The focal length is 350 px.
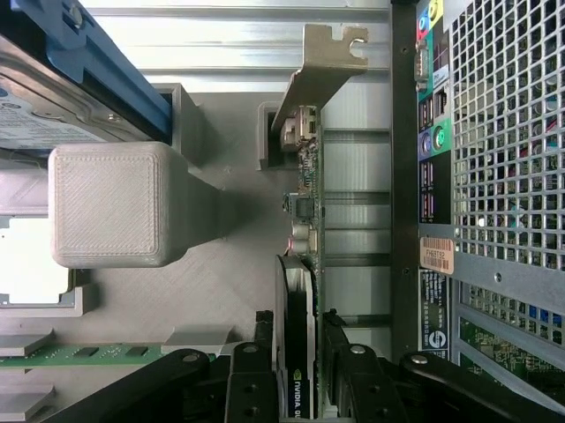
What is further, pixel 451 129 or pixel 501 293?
pixel 451 129

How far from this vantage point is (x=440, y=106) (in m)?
0.180

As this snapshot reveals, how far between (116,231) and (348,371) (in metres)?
0.068

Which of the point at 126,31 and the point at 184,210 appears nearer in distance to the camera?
the point at 184,210

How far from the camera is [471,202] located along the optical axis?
0.154m

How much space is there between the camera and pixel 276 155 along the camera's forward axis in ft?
0.639

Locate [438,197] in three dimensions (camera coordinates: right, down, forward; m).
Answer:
(0.083, -0.009, 0.183)

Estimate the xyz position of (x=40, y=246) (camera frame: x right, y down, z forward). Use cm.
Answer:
(-13.8, 1.8, 19.6)

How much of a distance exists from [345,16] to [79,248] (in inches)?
8.66

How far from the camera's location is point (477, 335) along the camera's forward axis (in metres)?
0.205

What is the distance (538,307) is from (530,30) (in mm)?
93

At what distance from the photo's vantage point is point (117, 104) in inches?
4.91

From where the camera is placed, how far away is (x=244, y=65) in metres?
0.224

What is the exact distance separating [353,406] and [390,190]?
6.14 inches

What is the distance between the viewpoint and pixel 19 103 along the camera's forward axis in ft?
0.370

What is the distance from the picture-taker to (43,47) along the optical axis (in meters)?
0.084

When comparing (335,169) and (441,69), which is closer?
(441,69)
